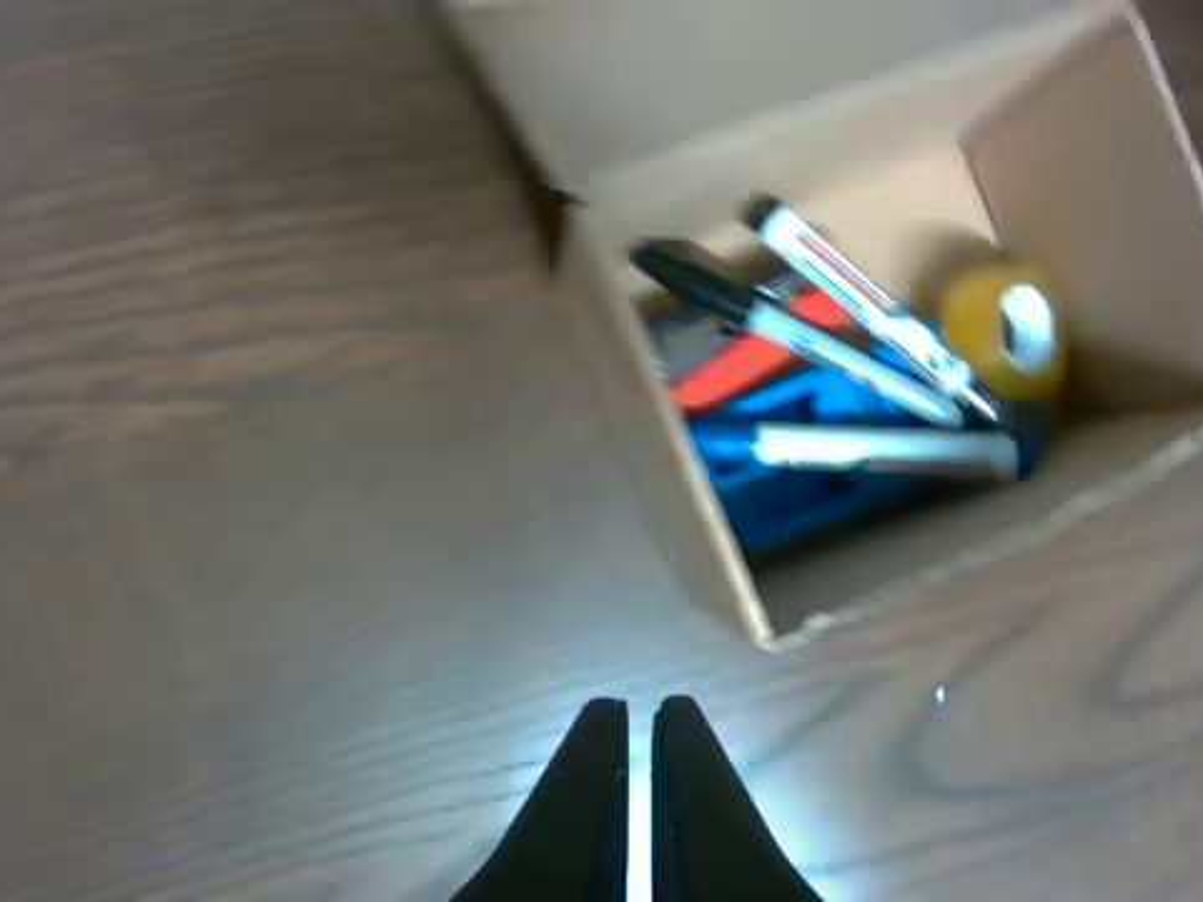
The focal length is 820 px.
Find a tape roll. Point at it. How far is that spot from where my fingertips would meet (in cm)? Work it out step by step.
Where the fingertips would meet: at (626, 740), depth ≈ 9.5 cm
Tape roll: at (998, 314), depth ≈ 30.5 cm
Forward = object depth - fingertip depth = 30.5 - 9.5 = 21.0 cm
Right of the fingertips ≈ 13.8 cm
Down from the fingertips ≈ -8.6 cm
Straight-line distance = √(forward² + right² + down²) = √(21.0² + 13.8² + (-8.6)²) = 26.6 cm
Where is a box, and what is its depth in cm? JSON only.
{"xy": [855, 91], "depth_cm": 23.6}
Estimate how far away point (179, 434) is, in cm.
29.7
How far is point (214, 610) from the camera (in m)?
0.30
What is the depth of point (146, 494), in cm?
29.5
